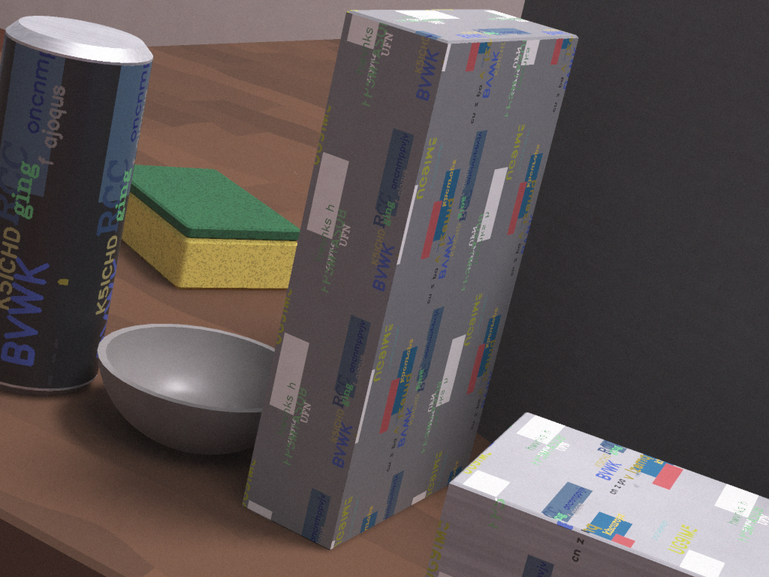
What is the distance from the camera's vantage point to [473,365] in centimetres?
56.5

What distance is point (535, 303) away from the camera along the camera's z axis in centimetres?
61.2

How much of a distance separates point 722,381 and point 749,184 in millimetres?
68

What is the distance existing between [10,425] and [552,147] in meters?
0.229

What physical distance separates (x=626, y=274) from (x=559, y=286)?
36 mm

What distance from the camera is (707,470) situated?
0.542 m

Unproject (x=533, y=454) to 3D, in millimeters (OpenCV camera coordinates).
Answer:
(44, 49, 456)

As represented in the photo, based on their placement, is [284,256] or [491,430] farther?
[284,256]

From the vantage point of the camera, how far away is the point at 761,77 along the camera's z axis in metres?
0.522

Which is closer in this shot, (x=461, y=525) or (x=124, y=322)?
(x=461, y=525)

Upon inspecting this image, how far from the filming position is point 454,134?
48.8 centimetres

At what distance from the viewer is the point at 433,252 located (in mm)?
504

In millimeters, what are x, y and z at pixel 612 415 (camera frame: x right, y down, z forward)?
(85, 47, 579)

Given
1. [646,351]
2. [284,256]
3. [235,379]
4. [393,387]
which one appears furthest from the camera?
[284,256]

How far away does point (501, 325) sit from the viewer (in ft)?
1.886

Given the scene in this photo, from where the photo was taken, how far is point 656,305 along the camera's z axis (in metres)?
0.561

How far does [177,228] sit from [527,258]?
0.188 metres
